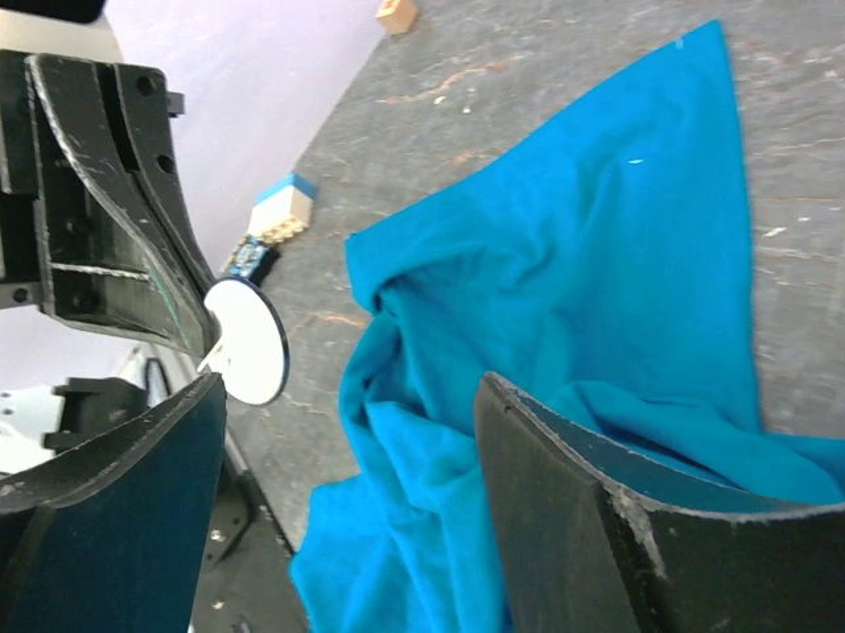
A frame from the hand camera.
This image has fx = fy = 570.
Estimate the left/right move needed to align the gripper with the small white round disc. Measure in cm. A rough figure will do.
left: 3
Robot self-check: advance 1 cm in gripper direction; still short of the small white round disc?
Yes
